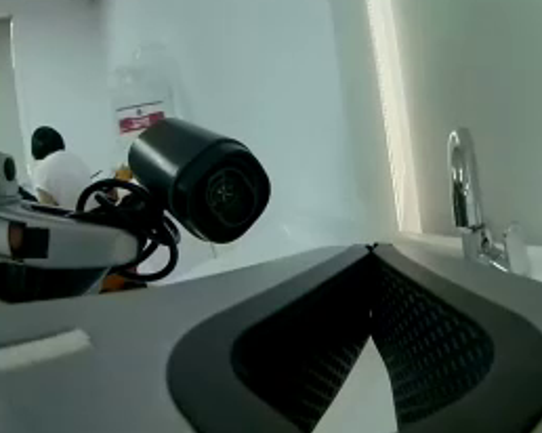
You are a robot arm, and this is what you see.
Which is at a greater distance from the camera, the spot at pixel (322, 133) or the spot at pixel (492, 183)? The spot at pixel (322, 133).
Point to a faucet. (465, 196)
